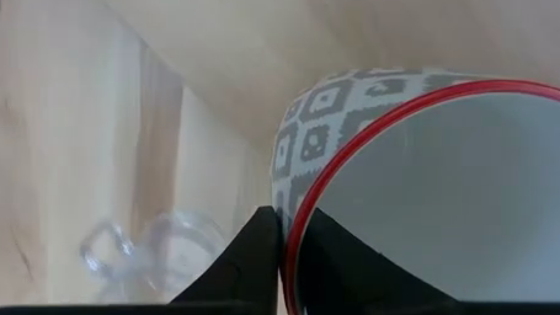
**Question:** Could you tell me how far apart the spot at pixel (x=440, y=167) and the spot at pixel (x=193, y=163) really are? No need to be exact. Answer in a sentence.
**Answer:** The distance separating the spot at pixel (x=440, y=167) and the spot at pixel (x=193, y=163) is roughly 18 centimetres.

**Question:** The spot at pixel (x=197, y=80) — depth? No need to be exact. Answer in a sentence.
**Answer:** The depth of the spot at pixel (x=197, y=80) is 21 centimetres.

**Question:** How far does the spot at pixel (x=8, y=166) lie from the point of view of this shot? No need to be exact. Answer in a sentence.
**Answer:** From where the picture was taken, the spot at pixel (x=8, y=166) is about 26 centimetres away.

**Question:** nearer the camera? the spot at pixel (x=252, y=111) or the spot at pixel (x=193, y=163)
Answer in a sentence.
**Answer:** Between the spot at pixel (x=252, y=111) and the spot at pixel (x=193, y=163), the one more in the foreground is the spot at pixel (x=252, y=111).

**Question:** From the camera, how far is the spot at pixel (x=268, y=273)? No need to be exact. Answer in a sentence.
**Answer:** The camera is separated from the spot at pixel (x=268, y=273) by 7 centimetres.

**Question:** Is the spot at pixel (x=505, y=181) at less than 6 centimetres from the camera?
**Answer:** Nope.

